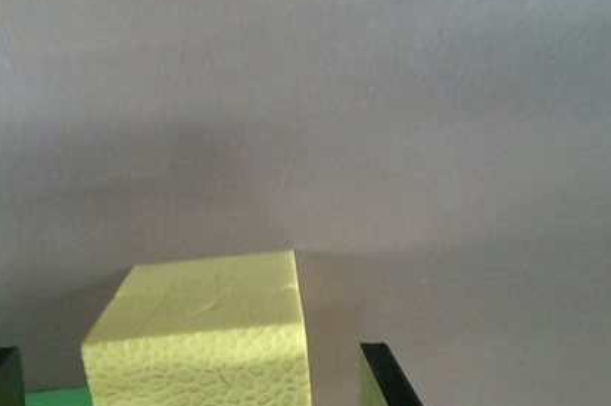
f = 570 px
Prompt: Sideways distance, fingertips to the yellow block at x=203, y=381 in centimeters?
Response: 0.4 to the right

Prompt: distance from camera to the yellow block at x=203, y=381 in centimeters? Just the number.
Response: 14.5

